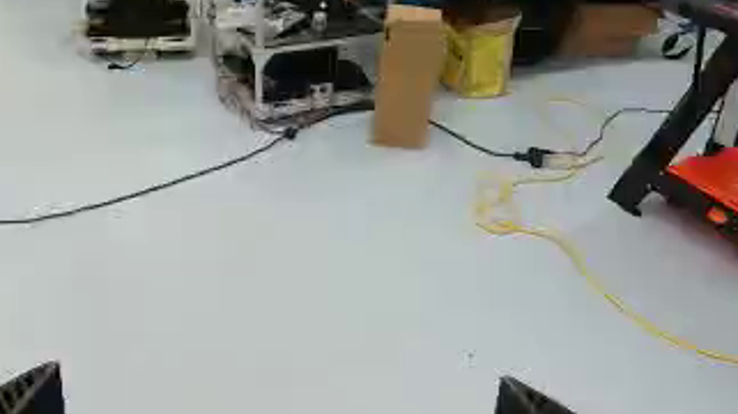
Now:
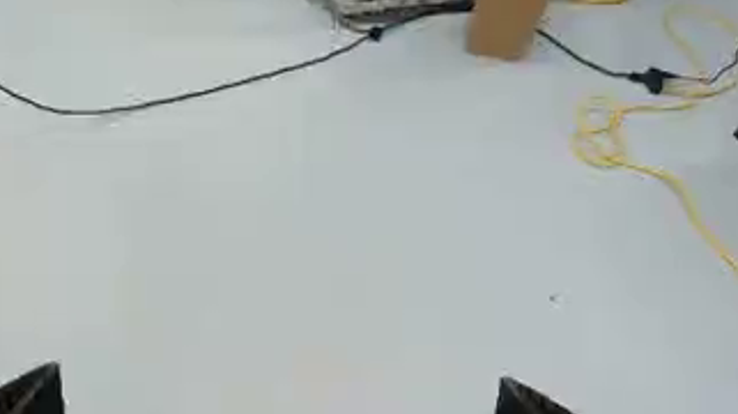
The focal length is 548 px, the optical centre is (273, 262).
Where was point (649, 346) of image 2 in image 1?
[560, 389]
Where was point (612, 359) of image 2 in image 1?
hidden
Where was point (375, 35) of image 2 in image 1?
[290, 135]
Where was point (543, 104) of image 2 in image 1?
[443, 184]
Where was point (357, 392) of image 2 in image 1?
out of view
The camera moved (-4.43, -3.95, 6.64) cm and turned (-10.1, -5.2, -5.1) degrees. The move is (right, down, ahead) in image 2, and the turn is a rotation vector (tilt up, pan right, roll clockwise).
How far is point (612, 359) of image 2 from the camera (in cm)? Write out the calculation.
Same point in image 1: hidden, so can't triangulate
Depth: about 107.6 cm
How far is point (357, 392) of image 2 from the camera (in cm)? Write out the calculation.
Same point in image 1: out of view, so can't triangulate
Depth: about 102.3 cm
